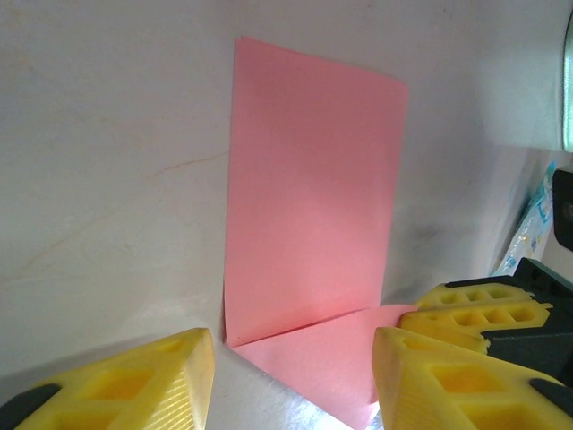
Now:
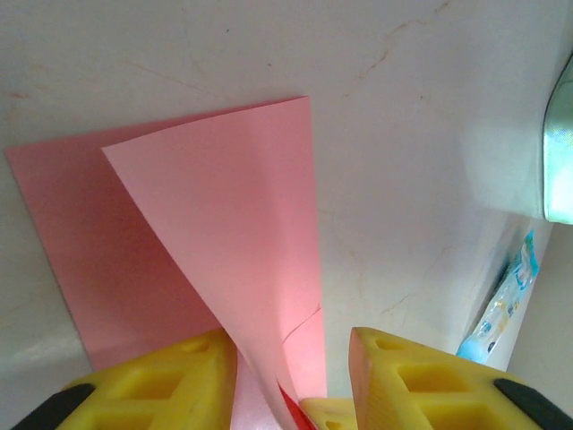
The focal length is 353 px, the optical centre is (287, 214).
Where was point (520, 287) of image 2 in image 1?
[543, 219]
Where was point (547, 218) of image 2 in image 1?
[566, 148]
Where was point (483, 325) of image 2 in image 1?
[508, 261]
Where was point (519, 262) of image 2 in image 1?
[541, 195]
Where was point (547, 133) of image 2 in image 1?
[568, 54]
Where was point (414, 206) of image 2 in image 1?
[439, 139]
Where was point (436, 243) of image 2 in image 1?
[461, 178]
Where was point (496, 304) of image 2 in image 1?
[520, 238]
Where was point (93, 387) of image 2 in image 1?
on the gripper
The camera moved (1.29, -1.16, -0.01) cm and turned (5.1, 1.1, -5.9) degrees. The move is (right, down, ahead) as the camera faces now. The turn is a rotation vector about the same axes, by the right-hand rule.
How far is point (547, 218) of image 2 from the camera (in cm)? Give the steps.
In image 1: (566, 148)
Lens distortion: small
Corrected for the turn = (566, 148) rotated by (-5.1, -1.1, 5.9) degrees = (556, 209)
Shift in x = 556 − 547 = 9 px, too small to triangulate
Depth ≈ 48.9 cm
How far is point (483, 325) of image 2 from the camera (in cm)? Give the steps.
In image 1: (508, 261)
Lens distortion: small
Corrected for the turn = (508, 261) rotated by (-5.1, -1.1, 5.9) degrees = (495, 315)
Shift in x = 495 − 483 = 12 px
Pixels from centre = 495 − 287 = 208 px
Depth = (focal length × move right − pixels from centre × move ahead) ÷ shift = (353 × 1.29 − 208 × (-0.01)) ÷ 12 = (455.37 − (-2.08)) ÷ 12 = 457.45 ÷ 12 = 38.1 cm
